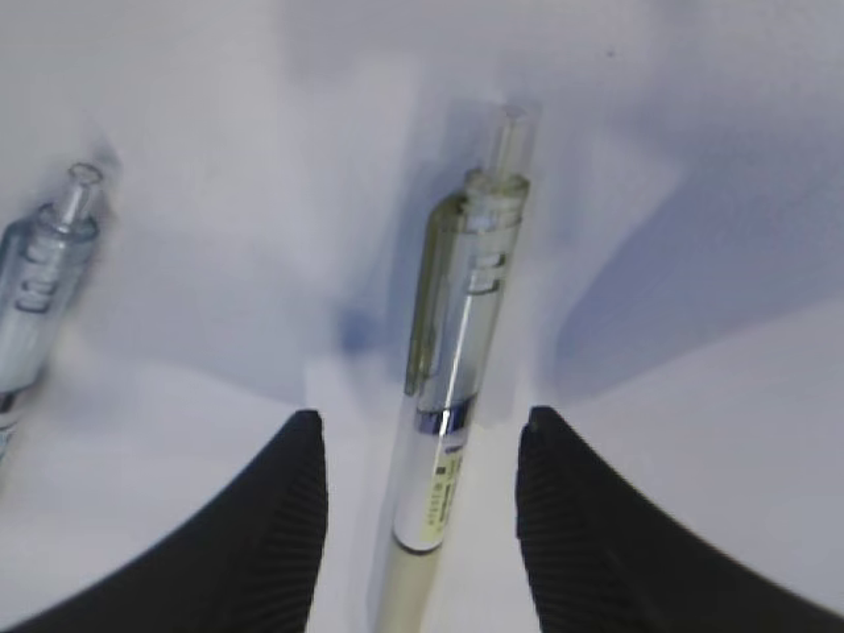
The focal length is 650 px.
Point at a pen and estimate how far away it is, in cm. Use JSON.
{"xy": [472, 227], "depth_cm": 10.8}
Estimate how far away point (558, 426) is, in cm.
10.8
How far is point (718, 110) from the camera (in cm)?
10.1
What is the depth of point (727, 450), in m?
0.13
